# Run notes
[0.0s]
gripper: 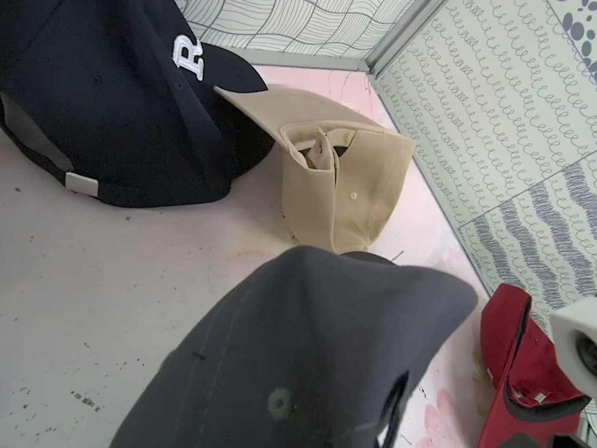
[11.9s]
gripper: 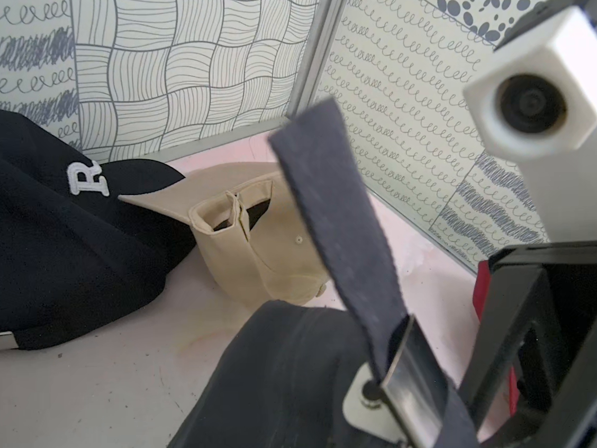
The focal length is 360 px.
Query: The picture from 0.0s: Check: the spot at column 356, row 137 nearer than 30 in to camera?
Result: yep
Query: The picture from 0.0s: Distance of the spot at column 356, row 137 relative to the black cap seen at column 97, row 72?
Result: 9.0 in
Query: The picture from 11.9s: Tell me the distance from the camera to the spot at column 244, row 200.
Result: 14.9 in
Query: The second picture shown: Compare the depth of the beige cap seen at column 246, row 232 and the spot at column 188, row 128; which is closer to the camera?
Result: the beige cap seen at column 246, row 232
